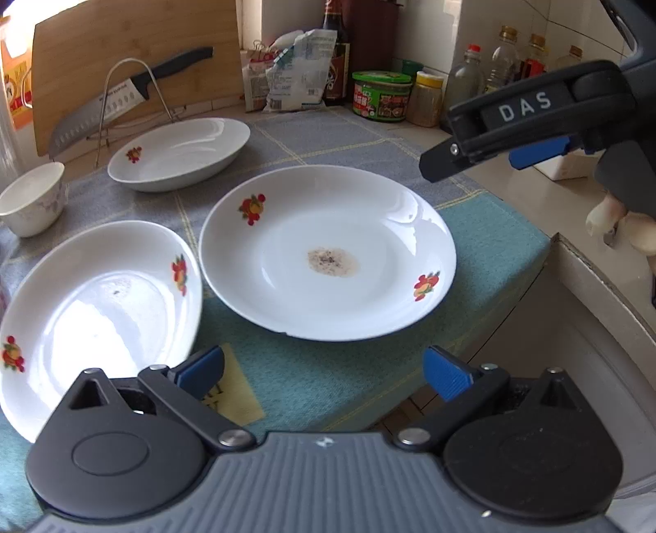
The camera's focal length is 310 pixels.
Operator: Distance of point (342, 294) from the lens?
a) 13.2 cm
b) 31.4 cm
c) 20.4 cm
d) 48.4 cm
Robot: c
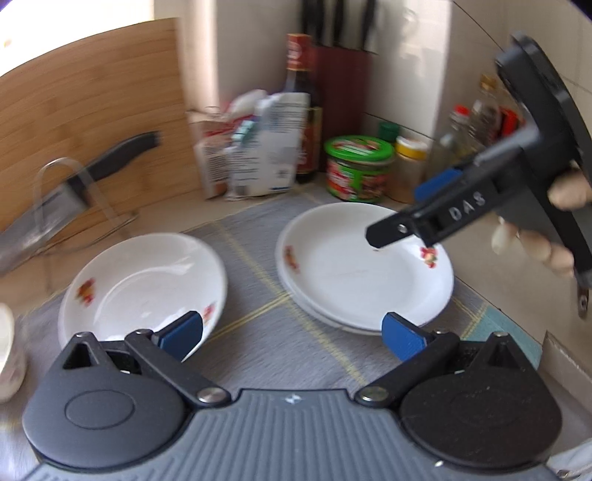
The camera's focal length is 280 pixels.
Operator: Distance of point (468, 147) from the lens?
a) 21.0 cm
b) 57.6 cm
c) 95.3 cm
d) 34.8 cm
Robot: d
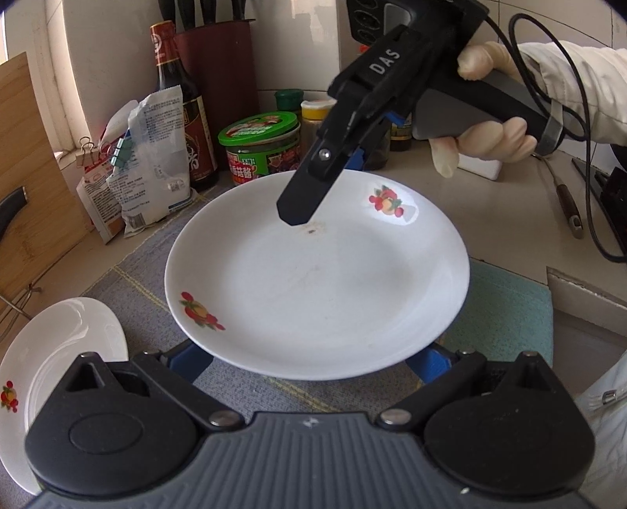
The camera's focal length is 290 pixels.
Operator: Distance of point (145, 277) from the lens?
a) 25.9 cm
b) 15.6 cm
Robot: a
